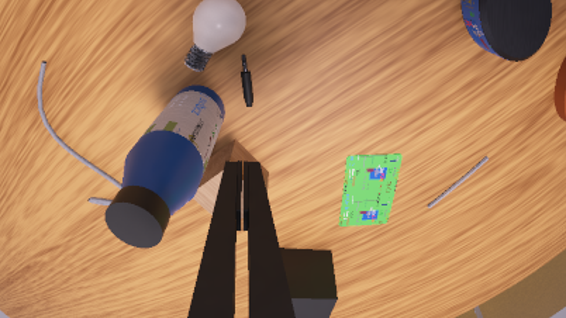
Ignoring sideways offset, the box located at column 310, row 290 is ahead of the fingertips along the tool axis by 0.8 in.
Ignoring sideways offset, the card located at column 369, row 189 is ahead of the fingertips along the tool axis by 3.3 in.
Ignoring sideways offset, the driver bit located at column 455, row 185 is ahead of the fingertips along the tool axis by 2.9 in.
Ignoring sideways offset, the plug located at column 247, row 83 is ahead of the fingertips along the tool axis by 4.0 in.
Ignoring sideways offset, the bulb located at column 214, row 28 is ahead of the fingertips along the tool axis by 3.2 in.
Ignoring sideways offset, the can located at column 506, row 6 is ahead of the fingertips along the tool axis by 2.7 in.
